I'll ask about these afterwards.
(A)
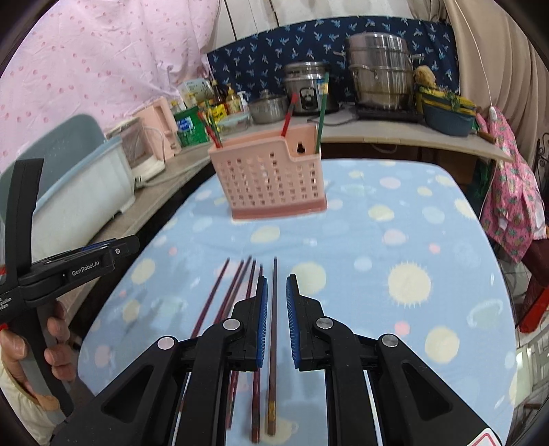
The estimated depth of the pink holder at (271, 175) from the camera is 34 cm.
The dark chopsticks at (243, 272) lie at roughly 31 cm from the camera.
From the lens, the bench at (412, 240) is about 27 cm away.
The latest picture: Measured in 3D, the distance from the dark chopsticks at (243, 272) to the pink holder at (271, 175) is 16 cm.
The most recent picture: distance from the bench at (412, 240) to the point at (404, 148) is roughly 51 cm
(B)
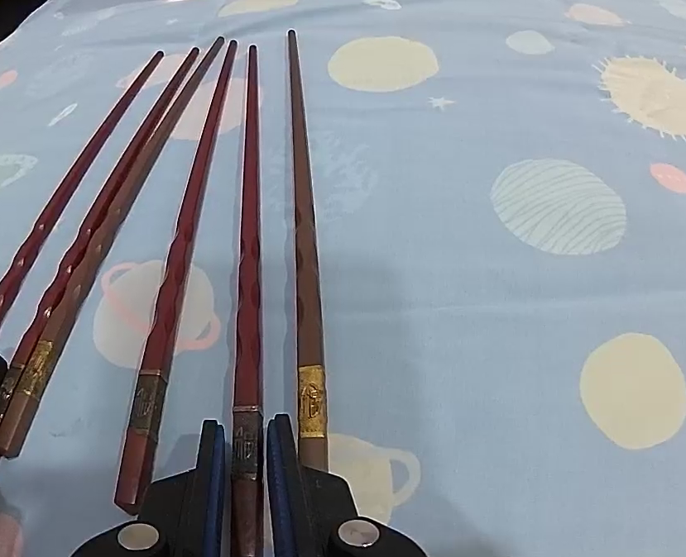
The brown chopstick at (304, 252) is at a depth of 16 cm.
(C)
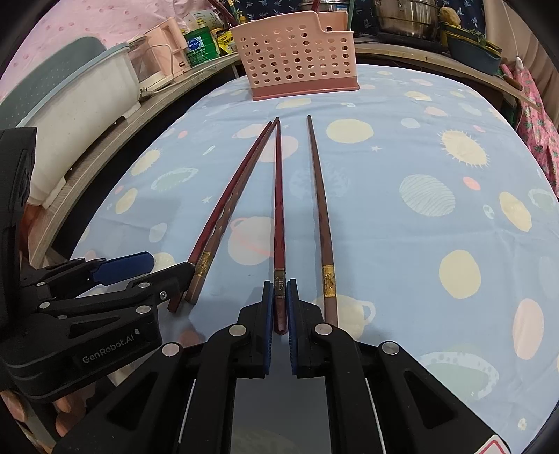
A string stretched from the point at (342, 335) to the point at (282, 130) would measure 23 cm.
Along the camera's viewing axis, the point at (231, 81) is 49 cm out.
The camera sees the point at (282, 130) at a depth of 24 cm.
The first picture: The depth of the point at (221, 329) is 7 cm.
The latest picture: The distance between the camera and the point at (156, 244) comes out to 18 cm.
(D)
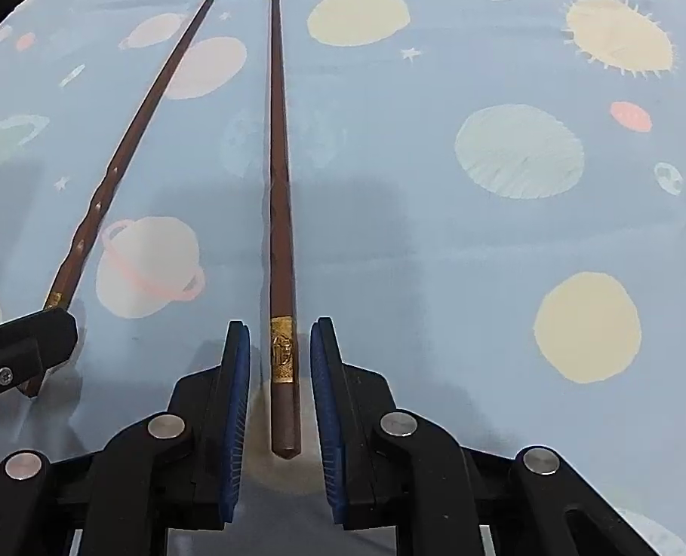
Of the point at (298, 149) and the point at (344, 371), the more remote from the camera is the point at (298, 149).
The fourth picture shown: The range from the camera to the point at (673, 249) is 13 cm.
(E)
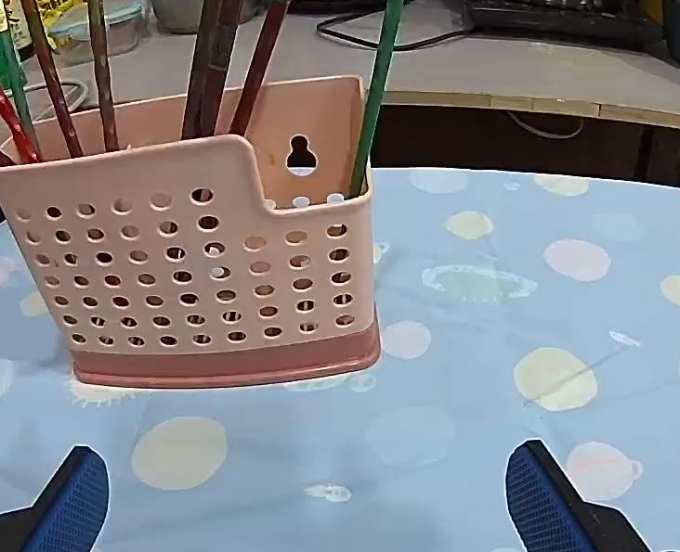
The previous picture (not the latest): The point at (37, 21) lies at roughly 28 cm from the camera.
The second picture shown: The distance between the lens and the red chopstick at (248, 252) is 16 cm.
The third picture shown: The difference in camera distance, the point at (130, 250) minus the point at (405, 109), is -3 cm.
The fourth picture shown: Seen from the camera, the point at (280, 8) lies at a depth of 22 cm.
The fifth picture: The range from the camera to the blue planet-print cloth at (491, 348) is 32 cm.
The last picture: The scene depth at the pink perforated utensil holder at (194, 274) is 27 cm.
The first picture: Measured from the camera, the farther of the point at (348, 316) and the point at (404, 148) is the point at (404, 148).
